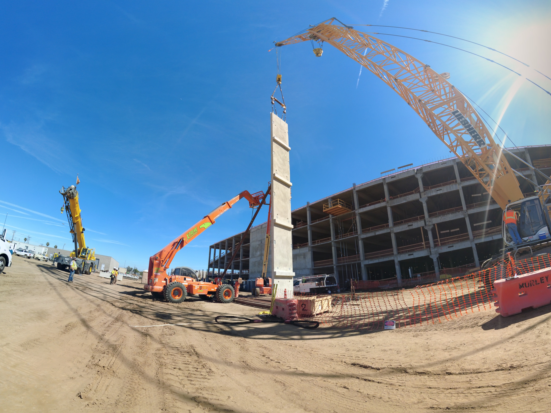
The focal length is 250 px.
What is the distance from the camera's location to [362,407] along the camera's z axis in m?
3.23

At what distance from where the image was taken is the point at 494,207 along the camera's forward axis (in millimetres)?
24048

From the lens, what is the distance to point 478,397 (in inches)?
127

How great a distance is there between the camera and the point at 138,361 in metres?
4.66

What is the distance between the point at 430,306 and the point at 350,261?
22.1 m

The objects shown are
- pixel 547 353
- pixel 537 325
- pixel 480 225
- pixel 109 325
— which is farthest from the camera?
pixel 480 225

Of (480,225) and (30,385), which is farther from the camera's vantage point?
(480,225)

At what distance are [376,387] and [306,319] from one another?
698 centimetres

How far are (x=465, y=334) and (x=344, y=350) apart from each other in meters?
3.06

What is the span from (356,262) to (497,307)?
25.6m

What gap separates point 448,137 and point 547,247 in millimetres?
9007

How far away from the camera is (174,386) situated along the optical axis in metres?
3.73

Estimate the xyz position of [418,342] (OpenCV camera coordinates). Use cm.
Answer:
(352, 335, 605)

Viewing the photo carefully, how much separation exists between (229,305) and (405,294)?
13.2 metres

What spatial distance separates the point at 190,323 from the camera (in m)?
8.81

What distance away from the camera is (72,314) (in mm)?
7887

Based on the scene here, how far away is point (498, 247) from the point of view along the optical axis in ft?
88.2

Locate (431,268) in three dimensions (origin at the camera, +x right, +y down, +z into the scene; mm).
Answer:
(23903, 9589, 37870)

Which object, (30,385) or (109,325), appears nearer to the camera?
(30,385)

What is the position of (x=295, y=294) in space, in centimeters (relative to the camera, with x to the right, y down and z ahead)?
(181, 821, 2293)

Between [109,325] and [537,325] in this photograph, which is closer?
[537,325]

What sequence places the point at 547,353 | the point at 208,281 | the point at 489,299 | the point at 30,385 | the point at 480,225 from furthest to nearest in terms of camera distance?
the point at 480,225
the point at 208,281
the point at 489,299
the point at 547,353
the point at 30,385

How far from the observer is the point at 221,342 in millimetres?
6472
